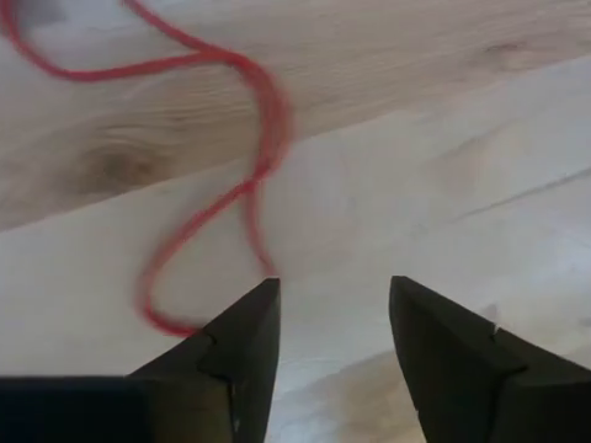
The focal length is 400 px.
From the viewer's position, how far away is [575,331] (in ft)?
0.61

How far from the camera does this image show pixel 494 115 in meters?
0.14

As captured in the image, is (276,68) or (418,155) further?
(418,155)

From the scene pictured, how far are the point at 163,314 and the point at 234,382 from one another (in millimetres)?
75

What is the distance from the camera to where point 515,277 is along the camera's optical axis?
164 millimetres

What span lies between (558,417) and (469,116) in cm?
11.2

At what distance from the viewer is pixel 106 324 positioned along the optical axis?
12.1 cm

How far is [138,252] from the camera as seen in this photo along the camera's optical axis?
0.12 metres

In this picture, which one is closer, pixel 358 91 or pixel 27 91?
pixel 27 91

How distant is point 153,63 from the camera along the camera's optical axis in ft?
0.34

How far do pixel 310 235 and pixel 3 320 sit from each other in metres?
0.09

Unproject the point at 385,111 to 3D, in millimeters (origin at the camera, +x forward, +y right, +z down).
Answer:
(127, 29, -35)

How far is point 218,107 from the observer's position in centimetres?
11.3

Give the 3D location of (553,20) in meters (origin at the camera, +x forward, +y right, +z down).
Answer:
(0.135, 0.089, -0.069)

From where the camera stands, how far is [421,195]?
0.459 ft

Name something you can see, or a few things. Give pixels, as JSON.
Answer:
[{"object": "red rubber band", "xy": [229, 197]}]

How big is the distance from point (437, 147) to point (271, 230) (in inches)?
2.52

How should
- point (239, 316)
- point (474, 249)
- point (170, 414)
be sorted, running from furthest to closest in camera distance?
point (474, 249) > point (239, 316) > point (170, 414)
